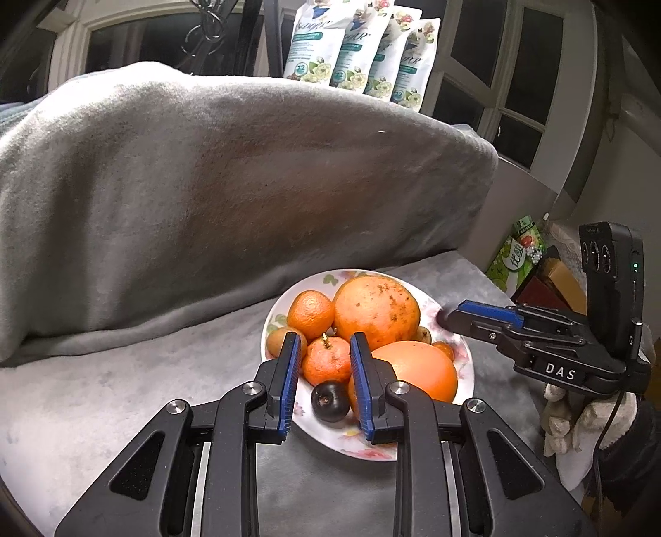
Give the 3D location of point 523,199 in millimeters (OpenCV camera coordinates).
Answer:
(516, -195, 493)

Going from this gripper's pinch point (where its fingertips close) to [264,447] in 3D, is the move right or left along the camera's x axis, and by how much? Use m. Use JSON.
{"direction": "left", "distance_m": 0.041}

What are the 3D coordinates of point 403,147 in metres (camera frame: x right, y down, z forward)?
(0.074, -0.119, 0.210)

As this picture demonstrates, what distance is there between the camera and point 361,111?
168 millimetres

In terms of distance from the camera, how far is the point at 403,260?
13.02 inches

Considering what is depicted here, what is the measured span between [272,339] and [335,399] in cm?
5.9

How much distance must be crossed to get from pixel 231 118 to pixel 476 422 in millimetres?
184

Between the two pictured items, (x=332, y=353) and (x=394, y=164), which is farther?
(x=394, y=164)

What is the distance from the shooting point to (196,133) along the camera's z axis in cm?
11.5

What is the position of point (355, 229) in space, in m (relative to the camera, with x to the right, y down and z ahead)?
(0.031, -0.044, 0.252)

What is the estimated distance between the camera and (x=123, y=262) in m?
0.139

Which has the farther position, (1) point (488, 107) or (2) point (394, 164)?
(1) point (488, 107)

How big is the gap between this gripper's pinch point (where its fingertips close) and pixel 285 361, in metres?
0.038

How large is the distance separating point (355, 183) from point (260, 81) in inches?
4.63

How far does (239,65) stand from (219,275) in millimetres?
890

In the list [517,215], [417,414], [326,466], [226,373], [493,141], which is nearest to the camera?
[417,414]

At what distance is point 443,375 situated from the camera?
0.445ft

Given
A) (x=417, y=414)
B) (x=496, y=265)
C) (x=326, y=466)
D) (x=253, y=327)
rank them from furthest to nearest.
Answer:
(x=496, y=265), (x=253, y=327), (x=326, y=466), (x=417, y=414)

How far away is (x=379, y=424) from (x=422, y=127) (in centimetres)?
24.7

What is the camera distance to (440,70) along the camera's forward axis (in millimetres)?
903

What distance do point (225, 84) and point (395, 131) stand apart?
146mm

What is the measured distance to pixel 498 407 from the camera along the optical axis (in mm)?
179

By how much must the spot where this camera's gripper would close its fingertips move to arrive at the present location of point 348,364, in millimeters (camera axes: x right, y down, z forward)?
(16, 27, 34)

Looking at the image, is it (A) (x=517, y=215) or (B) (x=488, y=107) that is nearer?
(A) (x=517, y=215)

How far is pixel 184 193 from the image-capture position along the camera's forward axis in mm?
133

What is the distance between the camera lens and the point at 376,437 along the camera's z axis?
2.56 inches

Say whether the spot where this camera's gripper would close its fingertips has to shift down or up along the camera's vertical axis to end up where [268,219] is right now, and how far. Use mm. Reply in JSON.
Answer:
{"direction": "up", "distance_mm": 76}
